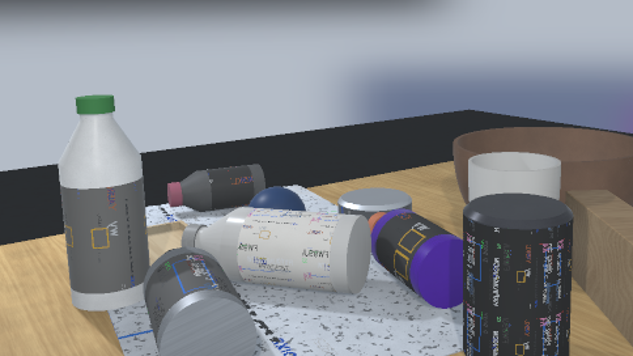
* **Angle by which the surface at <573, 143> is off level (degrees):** 86 degrees
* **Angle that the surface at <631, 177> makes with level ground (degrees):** 85 degrees
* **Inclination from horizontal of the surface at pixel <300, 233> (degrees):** 46 degrees
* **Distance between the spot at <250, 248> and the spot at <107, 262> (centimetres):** 11.7 centimetres
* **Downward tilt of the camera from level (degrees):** 14 degrees
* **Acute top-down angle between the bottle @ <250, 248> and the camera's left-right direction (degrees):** 22 degrees
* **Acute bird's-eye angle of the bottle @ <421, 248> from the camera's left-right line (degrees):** 71 degrees
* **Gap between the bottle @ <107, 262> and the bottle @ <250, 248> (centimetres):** 3.0 centimetres
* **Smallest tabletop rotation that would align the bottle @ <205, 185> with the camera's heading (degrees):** 70 degrees
